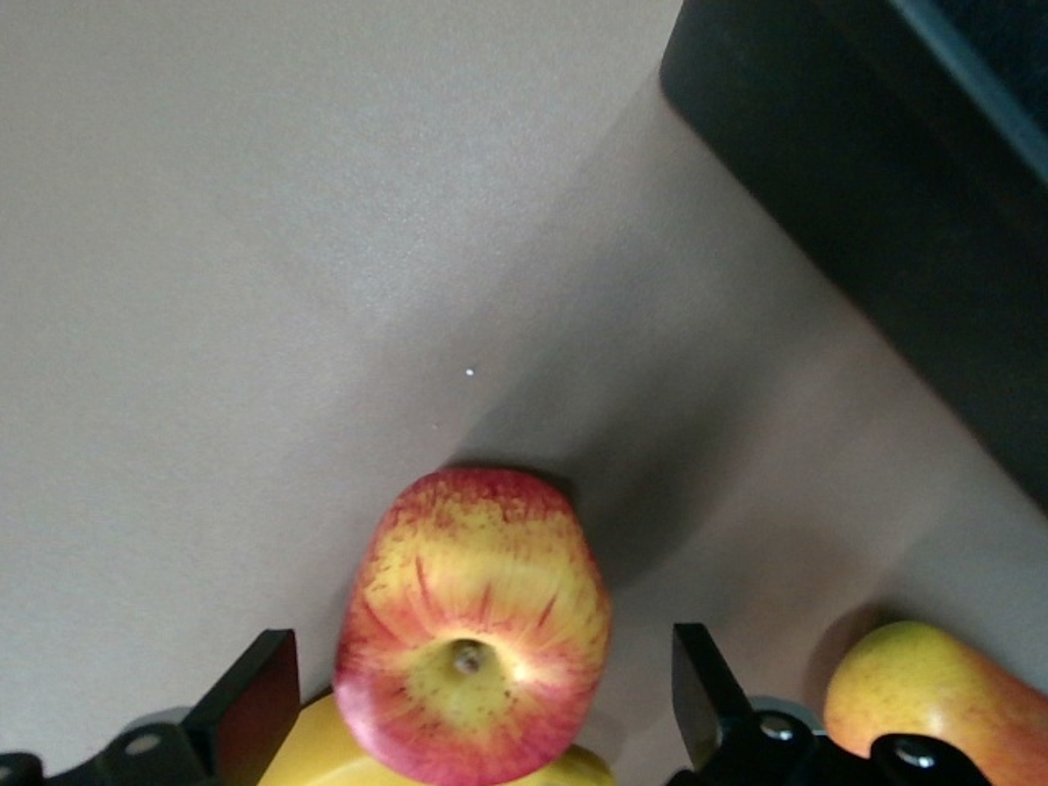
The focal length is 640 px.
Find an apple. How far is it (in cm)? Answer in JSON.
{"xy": [472, 591], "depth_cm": 13.8}
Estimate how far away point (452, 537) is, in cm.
14.4
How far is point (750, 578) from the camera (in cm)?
20.6
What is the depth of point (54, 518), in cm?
19.4
